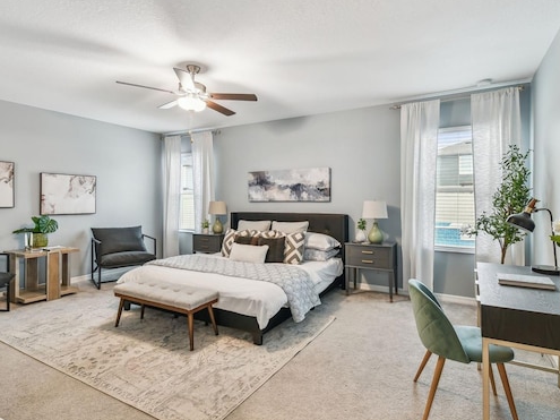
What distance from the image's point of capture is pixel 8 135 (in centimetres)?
447

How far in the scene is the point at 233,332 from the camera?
336cm

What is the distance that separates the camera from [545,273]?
2308 millimetres

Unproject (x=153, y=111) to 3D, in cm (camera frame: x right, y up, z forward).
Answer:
(-194, 151, 497)

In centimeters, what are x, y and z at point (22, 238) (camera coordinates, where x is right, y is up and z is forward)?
(-367, -40, 468)

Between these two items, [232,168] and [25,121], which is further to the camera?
[232,168]

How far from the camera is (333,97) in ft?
14.1

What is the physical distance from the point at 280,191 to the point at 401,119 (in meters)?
2.19

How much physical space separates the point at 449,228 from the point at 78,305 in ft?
16.0

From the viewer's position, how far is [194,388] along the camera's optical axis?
93.3 inches

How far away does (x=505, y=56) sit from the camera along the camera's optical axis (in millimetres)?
3051

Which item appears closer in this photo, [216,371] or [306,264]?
[216,371]

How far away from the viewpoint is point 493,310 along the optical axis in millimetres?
1603

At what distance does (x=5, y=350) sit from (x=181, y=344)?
153cm

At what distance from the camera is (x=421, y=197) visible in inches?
168

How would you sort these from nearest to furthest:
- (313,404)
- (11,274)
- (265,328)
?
(313,404), (265,328), (11,274)

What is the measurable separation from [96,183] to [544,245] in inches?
243

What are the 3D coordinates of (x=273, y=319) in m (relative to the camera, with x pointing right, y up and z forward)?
(-0.07, -1.07, 3.26)

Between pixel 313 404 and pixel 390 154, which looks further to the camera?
pixel 390 154

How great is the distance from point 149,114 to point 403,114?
3830mm

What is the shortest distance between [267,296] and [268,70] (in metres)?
2.28

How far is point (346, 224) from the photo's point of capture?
4893mm

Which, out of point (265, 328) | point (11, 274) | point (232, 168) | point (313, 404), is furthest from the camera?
point (232, 168)
